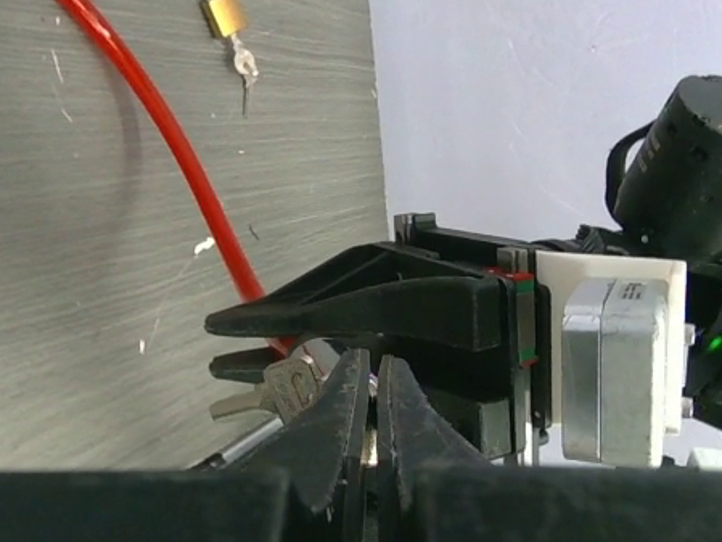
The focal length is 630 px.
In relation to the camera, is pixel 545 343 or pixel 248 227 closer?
pixel 545 343

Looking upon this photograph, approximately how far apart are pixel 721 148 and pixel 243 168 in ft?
1.163

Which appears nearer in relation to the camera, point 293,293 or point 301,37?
point 293,293

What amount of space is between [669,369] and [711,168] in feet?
0.307

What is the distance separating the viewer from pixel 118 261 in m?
0.389

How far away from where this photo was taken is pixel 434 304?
0.668ft

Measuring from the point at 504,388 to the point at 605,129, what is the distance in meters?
0.507

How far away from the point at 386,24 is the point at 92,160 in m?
0.415

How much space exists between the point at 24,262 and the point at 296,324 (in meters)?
0.187

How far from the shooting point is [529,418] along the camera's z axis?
0.209 metres

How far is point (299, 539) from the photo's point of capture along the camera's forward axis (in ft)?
0.147

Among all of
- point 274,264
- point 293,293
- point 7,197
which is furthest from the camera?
point 274,264

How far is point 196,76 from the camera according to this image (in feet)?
1.471

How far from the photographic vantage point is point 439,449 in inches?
3.42

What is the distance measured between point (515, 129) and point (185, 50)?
369 mm

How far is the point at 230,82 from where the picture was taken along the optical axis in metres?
0.478

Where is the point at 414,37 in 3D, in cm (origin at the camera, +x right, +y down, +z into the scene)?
(5.9, -25.7, 70.2)

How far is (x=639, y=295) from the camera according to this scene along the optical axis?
154mm

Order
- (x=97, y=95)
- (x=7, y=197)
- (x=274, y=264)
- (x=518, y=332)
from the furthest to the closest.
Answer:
(x=274, y=264) → (x=97, y=95) → (x=7, y=197) → (x=518, y=332)

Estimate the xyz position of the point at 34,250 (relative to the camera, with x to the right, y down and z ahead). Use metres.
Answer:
(-0.176, -0.011, 0.343)

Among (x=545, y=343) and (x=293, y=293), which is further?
(x=293, y=293)

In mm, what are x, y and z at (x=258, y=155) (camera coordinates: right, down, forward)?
(-81, -91, 506)

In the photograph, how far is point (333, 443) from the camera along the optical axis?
89 millimetres
